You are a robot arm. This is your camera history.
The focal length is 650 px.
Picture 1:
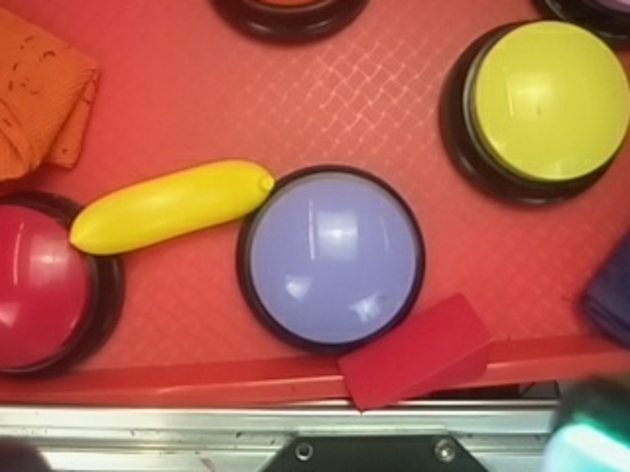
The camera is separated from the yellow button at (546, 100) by 28.3 cm.
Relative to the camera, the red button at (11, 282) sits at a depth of 27.6 cm.
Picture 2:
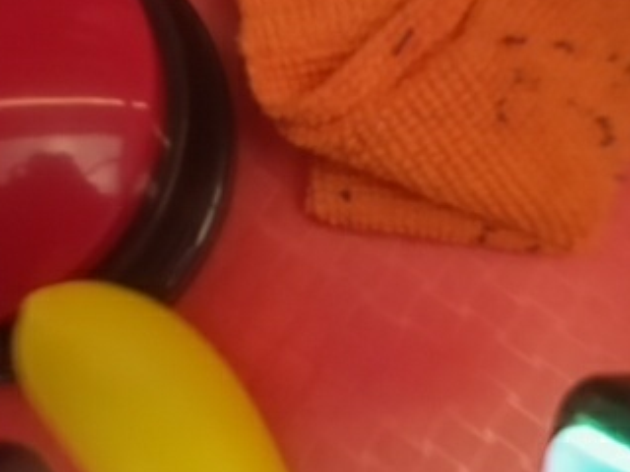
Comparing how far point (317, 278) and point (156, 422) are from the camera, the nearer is point (156, 422).
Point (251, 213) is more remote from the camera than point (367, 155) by 2.4 cm.
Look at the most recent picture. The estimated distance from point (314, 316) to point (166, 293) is 2.7 cm.
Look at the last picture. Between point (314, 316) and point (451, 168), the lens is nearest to point (451, 168).
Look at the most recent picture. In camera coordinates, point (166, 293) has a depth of 10.9 cm.
